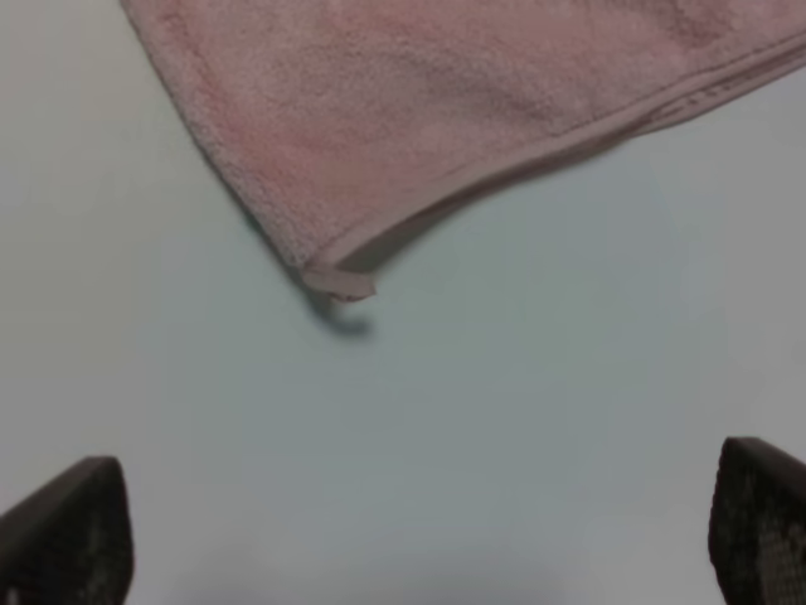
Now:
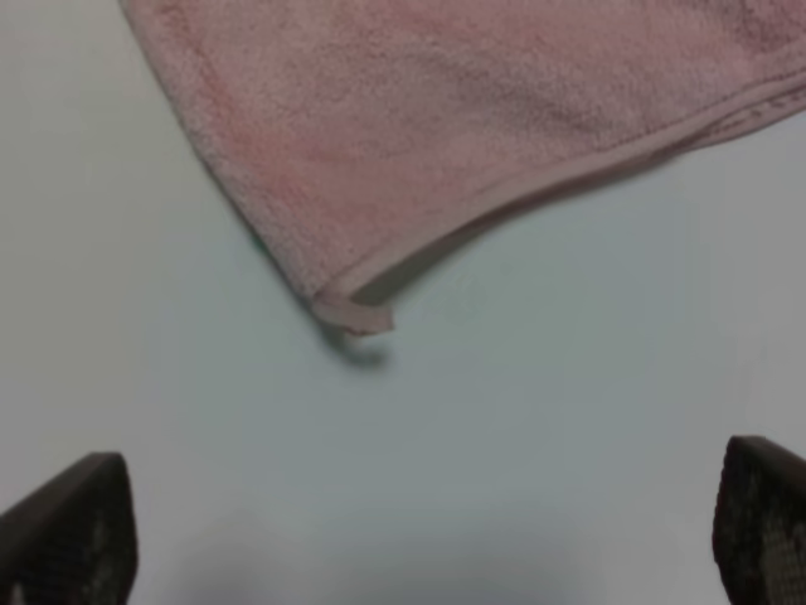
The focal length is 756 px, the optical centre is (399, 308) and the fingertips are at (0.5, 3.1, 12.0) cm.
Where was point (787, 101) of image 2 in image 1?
[719, 90]
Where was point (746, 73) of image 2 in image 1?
[681, 66]
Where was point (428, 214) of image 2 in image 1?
[404, 193]
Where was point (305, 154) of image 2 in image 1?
[292, 141]
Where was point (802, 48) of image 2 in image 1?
[729, 43]
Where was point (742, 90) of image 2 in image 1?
[678, 80]
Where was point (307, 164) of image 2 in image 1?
[295, 150]
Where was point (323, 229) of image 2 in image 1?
[310, 206]
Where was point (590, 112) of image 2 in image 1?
[543, 102]
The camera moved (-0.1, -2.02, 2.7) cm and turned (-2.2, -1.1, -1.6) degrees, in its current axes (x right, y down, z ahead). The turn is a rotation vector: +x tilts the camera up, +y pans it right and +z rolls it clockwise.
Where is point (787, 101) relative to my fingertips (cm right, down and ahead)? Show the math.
In image 1: (719, 90)
Lens distortion: small
With the camera's turn undone = (719, 90) rotated by (2.2, 1.1, 1.6) degrees = (747, 66)
Disparity in x = 747 − 787 = -40 px
Pixels from centre = 747 − 399 = 348 px
Depth = (focal length × move right − pixels from centre × move ahead) / disparity = (756 × (-0.1) − 348 × 2.7) / (-40) = (-75.6 − 939.6) / (-40) = -1015.2 / (-40) = 25.4 cm
Right of the camera ≈ 12.8 cm
Down from the camera ≈ -6.9 cm
Offset = (right, down, depth) − fingertips = (12.8, -6.9, 25.4) − (0.5, 3.1, 12.0) = (12.3, -10.0, 13.4) cm
Between the fingers? no
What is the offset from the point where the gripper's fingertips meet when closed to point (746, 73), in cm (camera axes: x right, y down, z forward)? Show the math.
In image 1: (681, 66)
Lens distortion: small
With the camera's turn undone = (681, 66) rotated by (2.2, 1.1, 1.6) degrees = (709, 40)
Disparity in x = 709 − 746 = -37 px
Pixels from centre = 709 − 399 = 310 px
Depth = (focal length × move right − pixels from centre × move ahead) / disparity = (756 × (-0.1) − 310 × 2.7) / (-37) = (-75.6 − 837) / (-37) = -912.6 / (-37) = 24.7 cm
Right of the camera ≈ 11.2 cm
Down from the camera ≈ -7.6 cm
Offset = (right, down, depth) − fingertips = (11.2, -7.6, 24.7) − (0.5, 3.1, 12.0) = (10.7, -10.7, 12.7) cm
Between the fingers? no
